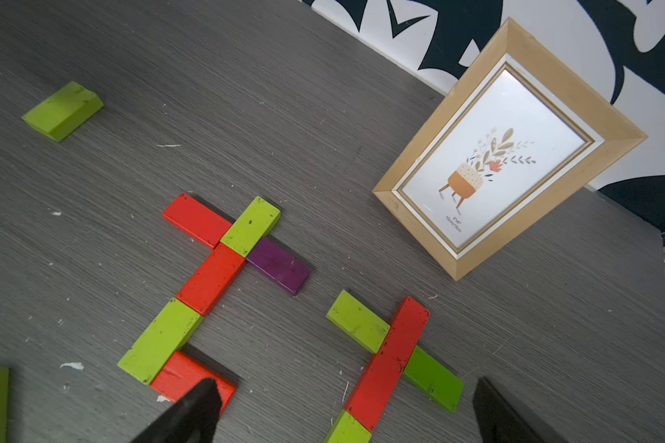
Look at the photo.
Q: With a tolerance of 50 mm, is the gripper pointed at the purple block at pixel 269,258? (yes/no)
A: no
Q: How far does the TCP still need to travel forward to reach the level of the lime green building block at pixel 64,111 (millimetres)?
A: 244 mm
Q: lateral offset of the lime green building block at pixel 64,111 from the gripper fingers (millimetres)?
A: 308 mm left
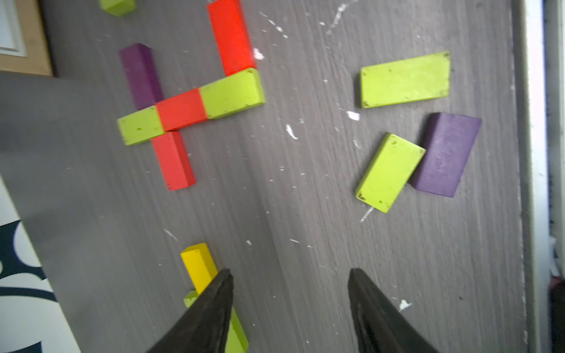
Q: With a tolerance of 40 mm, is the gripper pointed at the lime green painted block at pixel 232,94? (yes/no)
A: no
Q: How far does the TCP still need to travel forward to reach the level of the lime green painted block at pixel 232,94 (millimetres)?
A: 136 mm
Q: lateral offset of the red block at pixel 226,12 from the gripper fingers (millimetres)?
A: 55 mm left
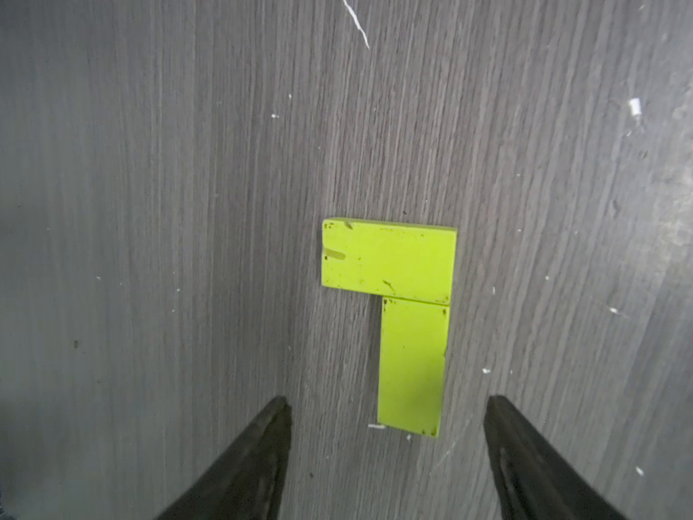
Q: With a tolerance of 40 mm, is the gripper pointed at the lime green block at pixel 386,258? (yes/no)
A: yes
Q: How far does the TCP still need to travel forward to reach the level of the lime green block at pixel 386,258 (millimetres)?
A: 50 mm
